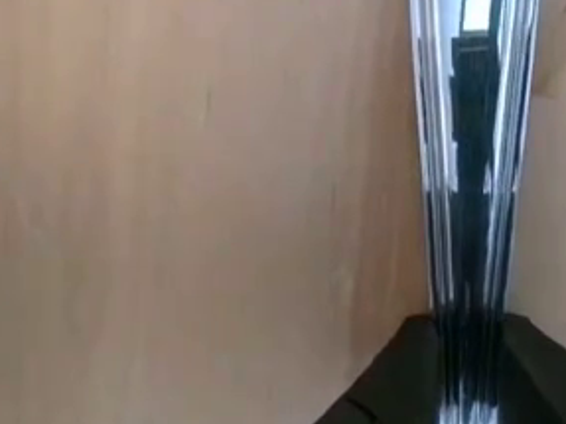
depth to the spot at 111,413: 113 millimetres.
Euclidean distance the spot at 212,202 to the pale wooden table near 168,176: 8 millimetres.
